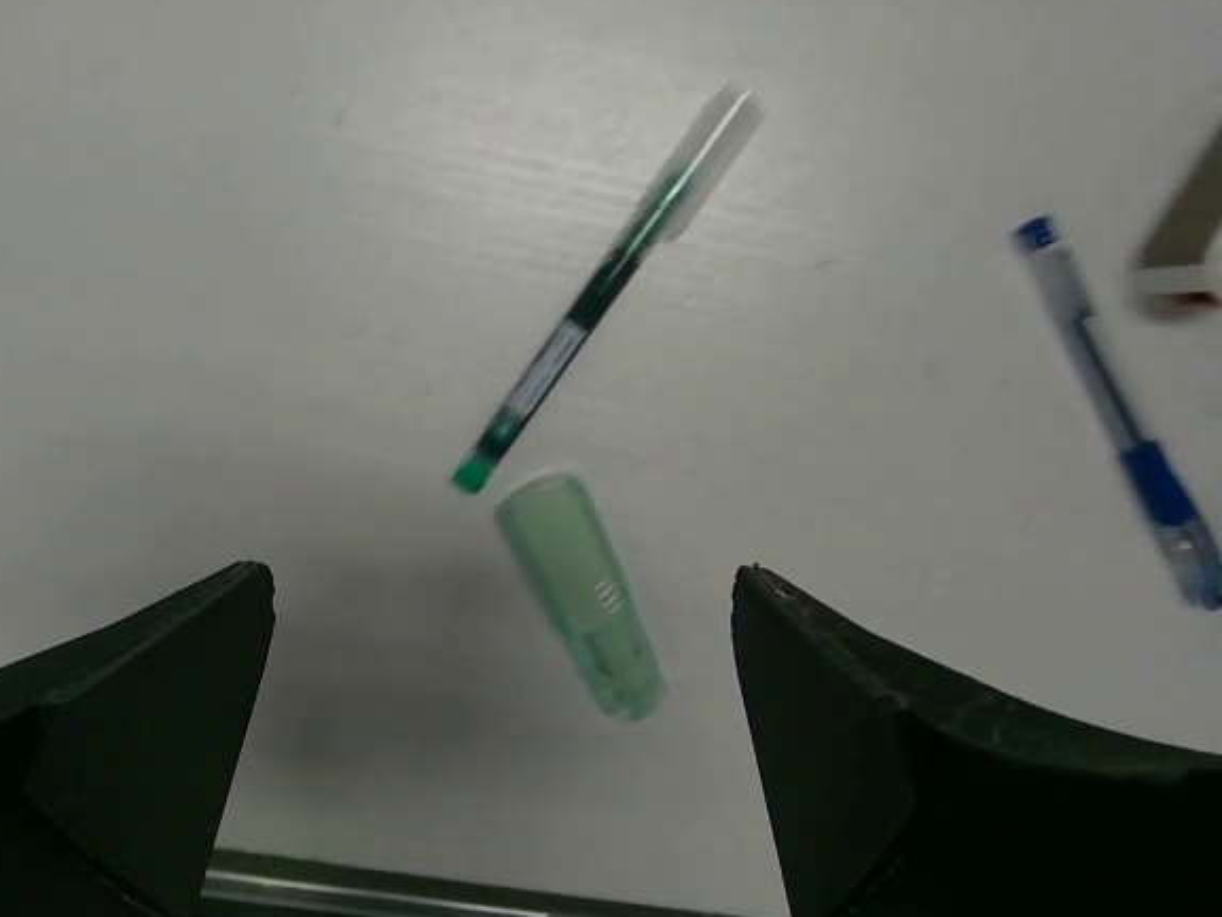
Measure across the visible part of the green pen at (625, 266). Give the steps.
Actual size ≈ 14.5 cm
Endpoints: (466, 493), (746, 94)
Apparent size = √((746 − 466)² + (493 − 94)²) = 487 px
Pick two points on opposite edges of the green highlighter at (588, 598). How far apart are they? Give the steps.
Actual size ≈ 2.7 cm
Endpoints: (550, 617), (626, 580)
Apparent size = √((626 − 550)² + (617 − 580)²) = 85 px
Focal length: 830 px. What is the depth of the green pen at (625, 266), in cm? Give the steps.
Depth = focal length × actual size ÷ apparent size = 830 × 14.5 ÷ 487 = 24.7 cm
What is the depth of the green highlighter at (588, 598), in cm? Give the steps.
Depth = focal length × actual size ÷ apparent size = 830 × 2.7 ÷ 85 = 26.4 cm
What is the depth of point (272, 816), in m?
0.277
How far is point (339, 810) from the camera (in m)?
0.278
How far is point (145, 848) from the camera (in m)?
0.102
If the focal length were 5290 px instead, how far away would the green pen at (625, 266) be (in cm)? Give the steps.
Depth = focal length × actual size ÷ apparent size = 5290 × 14.5 ÷ 487 = 157.5 cm
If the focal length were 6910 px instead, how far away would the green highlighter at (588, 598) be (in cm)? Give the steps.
Depth = focal length × actual size ÷ apparent size = 6910 × 2.7 ÷ 85 = 219.5 cm
